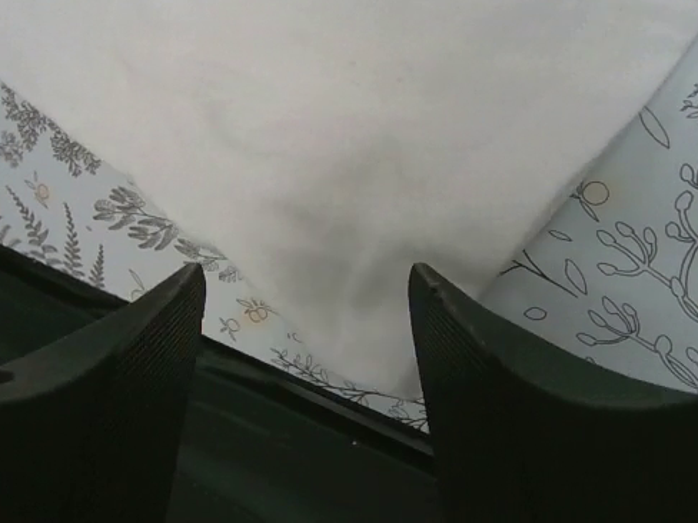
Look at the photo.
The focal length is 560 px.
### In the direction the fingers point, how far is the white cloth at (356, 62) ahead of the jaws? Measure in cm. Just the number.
7.2

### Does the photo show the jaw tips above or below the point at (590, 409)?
above

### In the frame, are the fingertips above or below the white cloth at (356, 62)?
below

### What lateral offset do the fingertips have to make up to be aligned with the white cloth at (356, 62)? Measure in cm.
1.6 right

